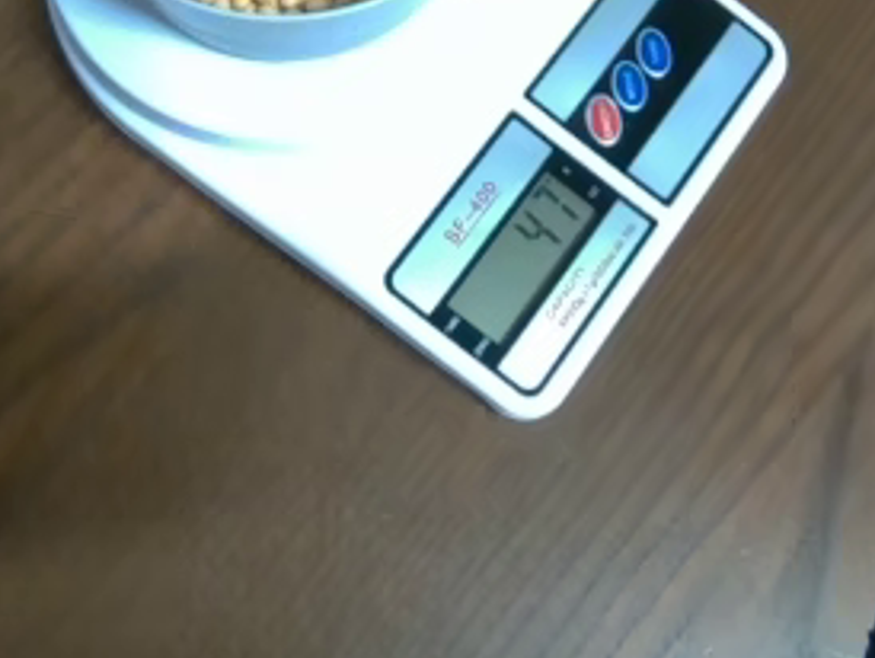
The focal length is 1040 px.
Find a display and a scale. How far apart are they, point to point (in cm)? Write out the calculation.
Display: at (528, 250), depth ≈ 30.6 cm
Scale: at (471, 164), depth ≈ 30.8 cm
Difference across the image ≈ 3.1 cm
Depth difference = 30.8 - 30.6 = 0.2 cm
Distance = √(difference across the image² + depth difference²) = √(3.1² + 0.2²) = 3.1 cm
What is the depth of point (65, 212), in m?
0.32
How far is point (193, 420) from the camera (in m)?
0.30
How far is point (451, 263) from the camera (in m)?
0.30
